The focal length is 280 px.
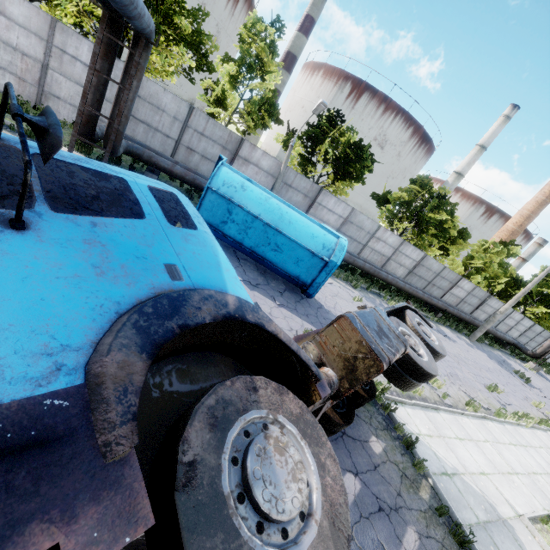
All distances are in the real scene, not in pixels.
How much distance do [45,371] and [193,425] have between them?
0.76 meters

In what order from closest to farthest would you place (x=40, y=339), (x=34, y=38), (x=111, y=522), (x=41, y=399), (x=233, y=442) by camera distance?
1. (x=111, y=522)
2. (x=41, y=399)
3. (x=40, y=339)
4. (x=233, y=442)
5. (x=34, y=38)

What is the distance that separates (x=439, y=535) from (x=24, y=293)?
7.81 m

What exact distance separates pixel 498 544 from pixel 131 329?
30.0 feet

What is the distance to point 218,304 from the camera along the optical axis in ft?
7.03

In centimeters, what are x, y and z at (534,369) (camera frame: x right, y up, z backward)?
(2613, -958, -2773)

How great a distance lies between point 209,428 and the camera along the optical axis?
158 cm

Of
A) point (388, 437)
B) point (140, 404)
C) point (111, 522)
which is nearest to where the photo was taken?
point (111, 522)

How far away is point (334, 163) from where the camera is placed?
21.8 m

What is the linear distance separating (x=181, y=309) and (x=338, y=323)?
7.28ft

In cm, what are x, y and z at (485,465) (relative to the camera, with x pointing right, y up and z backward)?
(643, -580, -838)

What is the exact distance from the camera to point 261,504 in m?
1.44

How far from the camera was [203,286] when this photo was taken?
2.26m

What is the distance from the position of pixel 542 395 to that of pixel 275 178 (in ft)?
81.8

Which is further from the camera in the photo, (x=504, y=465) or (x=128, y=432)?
(x=504, y=465)

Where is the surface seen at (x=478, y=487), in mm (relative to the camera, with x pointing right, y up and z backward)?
(5381, -5632, -7281)

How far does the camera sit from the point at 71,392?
1.21m

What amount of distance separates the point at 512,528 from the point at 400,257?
60.0 feet

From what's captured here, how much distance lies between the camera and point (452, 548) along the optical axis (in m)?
5.29

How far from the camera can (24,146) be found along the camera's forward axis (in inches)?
58.7

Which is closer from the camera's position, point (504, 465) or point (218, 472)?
point (218, 472)

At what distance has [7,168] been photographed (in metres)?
2.35
